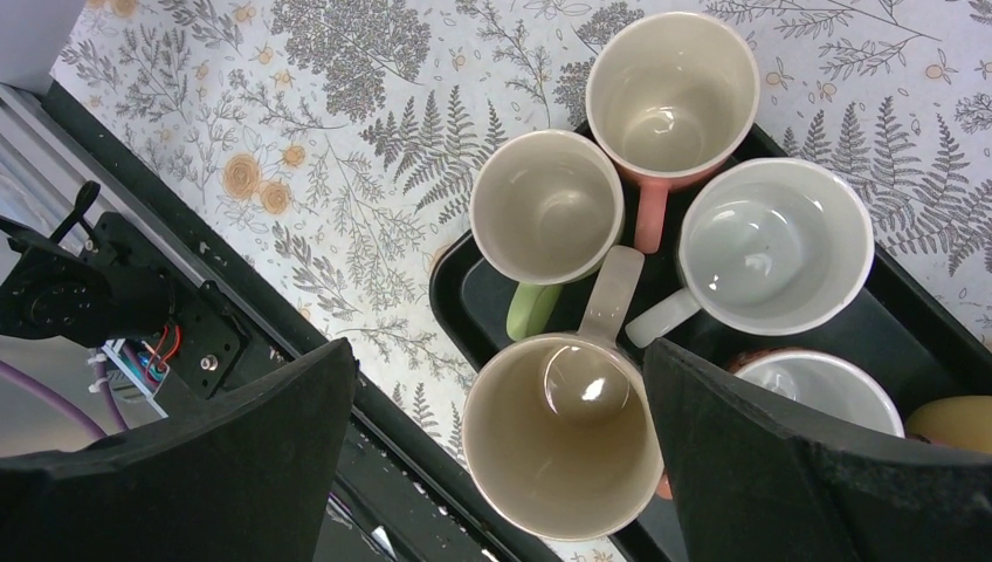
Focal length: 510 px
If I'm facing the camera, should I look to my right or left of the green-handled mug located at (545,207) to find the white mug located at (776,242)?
left
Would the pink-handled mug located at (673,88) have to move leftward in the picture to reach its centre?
yes
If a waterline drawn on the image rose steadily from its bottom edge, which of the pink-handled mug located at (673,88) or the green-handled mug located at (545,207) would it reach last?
the pink-handled mug
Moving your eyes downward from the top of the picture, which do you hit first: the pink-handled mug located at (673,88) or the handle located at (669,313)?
the pink-handled mug
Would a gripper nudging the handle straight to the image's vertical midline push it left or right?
left
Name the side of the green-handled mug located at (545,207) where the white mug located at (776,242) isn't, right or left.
left
